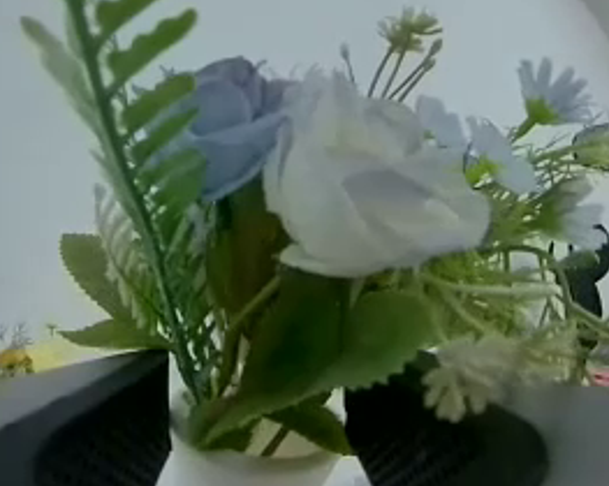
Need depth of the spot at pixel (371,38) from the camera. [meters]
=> 0.675
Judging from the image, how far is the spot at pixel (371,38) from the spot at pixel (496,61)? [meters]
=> 0.522
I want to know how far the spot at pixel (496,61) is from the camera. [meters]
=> 0.927
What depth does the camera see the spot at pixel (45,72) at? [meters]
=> 0.387
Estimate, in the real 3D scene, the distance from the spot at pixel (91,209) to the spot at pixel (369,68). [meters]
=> 0.602
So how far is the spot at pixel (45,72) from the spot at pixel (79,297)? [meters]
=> 0.345
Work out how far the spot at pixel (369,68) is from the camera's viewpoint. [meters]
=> 0.678
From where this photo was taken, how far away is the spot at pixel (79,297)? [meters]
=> 0.458
